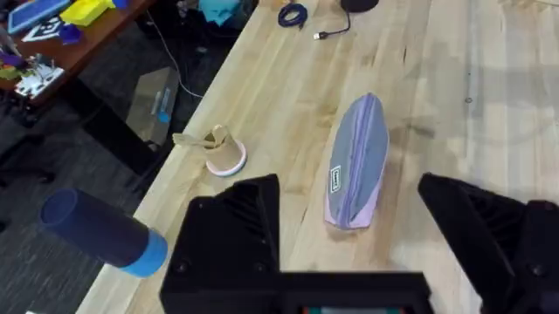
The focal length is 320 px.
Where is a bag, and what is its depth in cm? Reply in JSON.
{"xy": [360, 151], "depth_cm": 44.6}
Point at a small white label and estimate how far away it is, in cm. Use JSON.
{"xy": [334, 171], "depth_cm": 48.3}
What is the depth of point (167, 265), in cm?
52.5
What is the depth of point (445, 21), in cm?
68.9
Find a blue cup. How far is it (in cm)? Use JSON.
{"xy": [86, 221], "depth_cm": 39.9}
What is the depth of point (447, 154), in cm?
51.7
